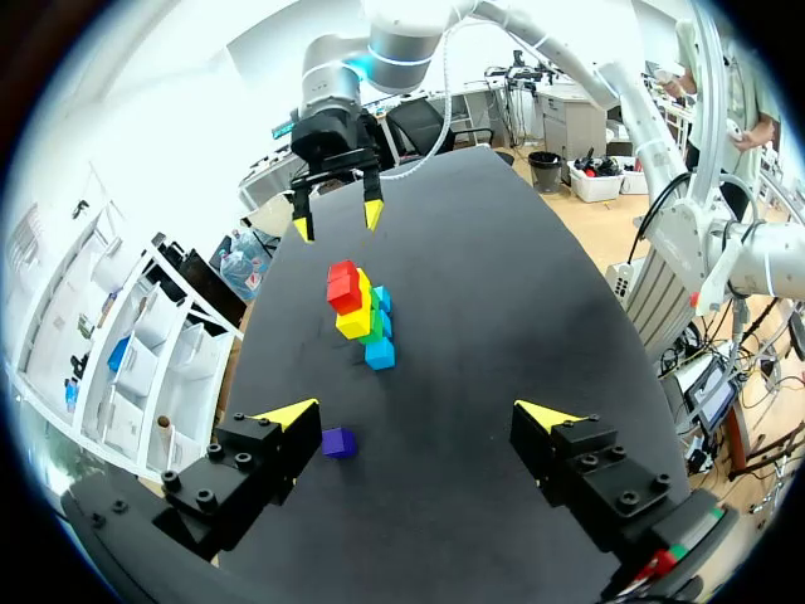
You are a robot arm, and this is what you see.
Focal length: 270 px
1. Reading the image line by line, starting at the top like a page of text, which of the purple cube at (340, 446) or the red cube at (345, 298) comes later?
the purple cube
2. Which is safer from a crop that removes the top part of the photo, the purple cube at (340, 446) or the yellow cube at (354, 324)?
the purple cube
